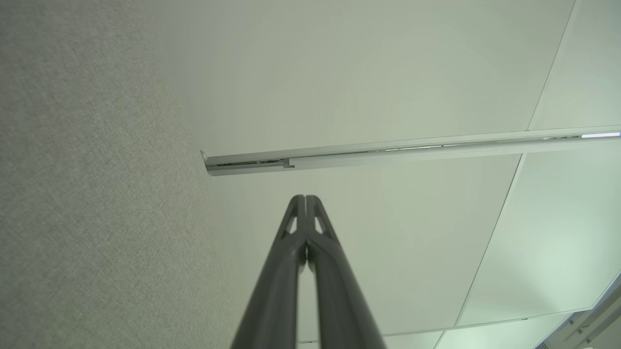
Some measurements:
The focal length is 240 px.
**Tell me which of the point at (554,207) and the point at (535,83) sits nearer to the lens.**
the point at (535,83)

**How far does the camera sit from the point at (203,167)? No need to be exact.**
40 cm

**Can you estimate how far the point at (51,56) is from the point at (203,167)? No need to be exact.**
26 cm

